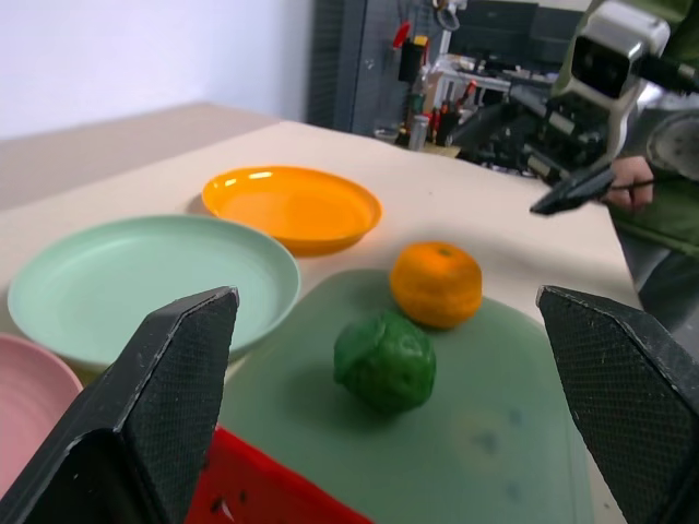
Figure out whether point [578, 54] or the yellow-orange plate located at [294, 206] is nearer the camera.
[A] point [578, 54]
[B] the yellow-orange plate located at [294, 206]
[A]
